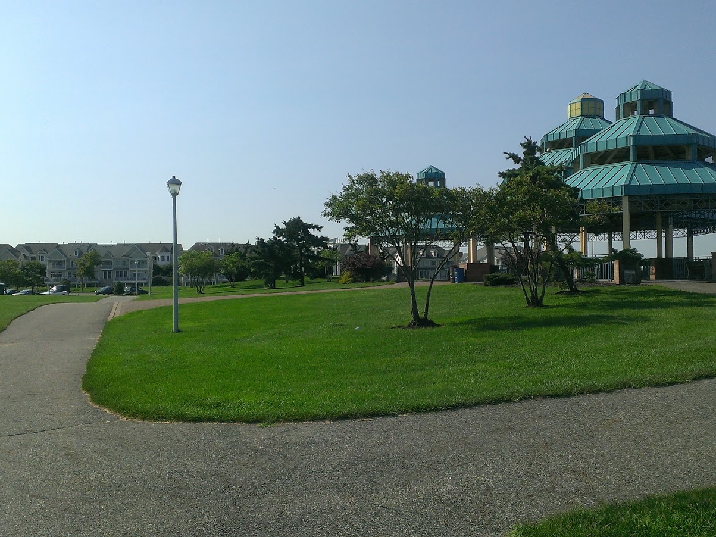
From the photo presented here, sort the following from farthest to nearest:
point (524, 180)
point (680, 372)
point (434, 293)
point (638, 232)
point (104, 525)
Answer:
point (638, 232) → point (434, 293) → point (524, 180) → point (680, 372) → point (104, 525)

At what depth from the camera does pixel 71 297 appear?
5343 centimetres

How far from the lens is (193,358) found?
1404 centimetres

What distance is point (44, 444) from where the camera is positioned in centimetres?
723

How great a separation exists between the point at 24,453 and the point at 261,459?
2.54 m

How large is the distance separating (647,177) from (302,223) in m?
38.4

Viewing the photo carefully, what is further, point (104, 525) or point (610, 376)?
point (610, 376)

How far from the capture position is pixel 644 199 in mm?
33169

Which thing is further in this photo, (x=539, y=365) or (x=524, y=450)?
(x=539, y=365)

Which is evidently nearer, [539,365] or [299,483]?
[299,483]

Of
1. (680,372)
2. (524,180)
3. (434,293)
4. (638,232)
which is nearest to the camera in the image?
(680,372)

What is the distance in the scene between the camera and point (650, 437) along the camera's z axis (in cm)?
625

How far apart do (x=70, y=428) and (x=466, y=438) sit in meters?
4.80

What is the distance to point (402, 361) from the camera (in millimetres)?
12087

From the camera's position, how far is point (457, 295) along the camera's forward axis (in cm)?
2824

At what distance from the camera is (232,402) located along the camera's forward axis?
8.88 m

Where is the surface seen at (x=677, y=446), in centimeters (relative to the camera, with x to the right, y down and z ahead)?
(306, 170, 592)

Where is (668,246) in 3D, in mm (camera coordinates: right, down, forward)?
(20195, -1455, 40343)

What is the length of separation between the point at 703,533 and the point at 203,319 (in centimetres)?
2423

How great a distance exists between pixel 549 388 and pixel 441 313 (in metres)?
13.0

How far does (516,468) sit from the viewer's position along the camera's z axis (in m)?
5.58

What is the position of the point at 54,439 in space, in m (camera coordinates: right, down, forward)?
(-3.40, 1.92, 7.44)

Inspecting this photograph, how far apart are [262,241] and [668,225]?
37.3 metres
